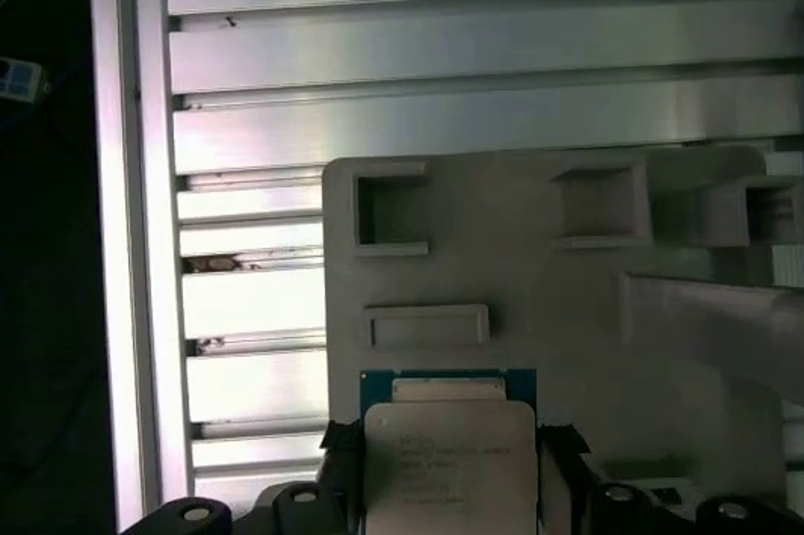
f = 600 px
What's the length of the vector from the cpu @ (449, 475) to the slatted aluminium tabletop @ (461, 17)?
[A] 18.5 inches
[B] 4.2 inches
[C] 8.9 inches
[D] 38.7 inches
C
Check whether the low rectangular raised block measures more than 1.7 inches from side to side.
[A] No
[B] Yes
A
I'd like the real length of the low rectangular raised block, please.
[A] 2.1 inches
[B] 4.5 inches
A
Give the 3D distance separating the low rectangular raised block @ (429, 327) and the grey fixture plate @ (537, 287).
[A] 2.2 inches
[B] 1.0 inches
A
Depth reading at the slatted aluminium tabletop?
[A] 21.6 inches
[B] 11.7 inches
B
